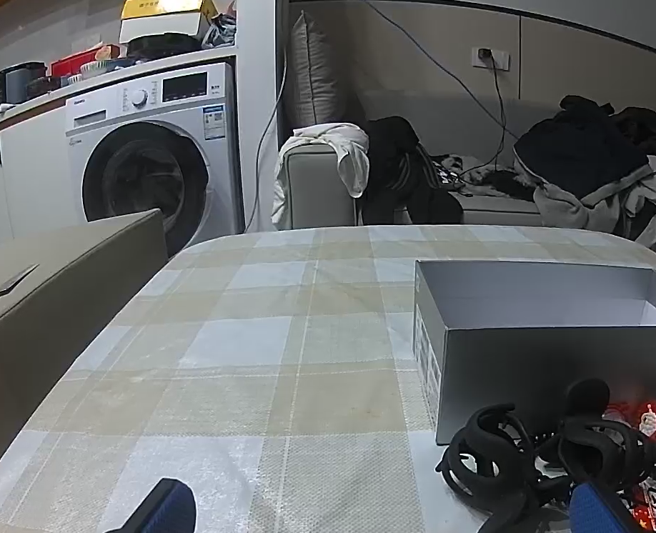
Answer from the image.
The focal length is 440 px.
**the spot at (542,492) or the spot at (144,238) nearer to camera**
spot at (542,492)

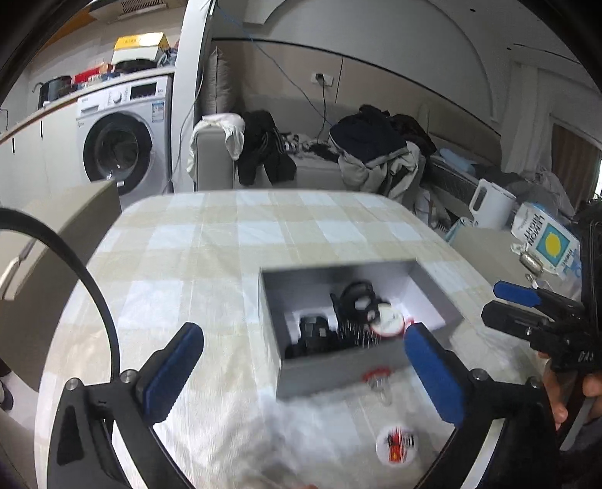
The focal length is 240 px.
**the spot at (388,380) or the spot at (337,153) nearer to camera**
spot at (388,380)

